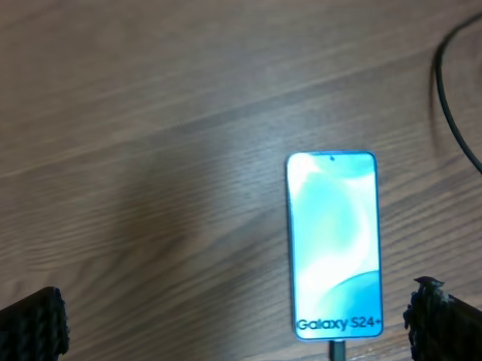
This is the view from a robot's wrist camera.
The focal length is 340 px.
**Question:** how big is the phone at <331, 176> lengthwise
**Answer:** about 15.8 centimetres

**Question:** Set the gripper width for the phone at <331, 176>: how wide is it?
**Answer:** about 7.4 centimetres

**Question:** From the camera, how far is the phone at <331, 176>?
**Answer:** about 28.3 centimetres

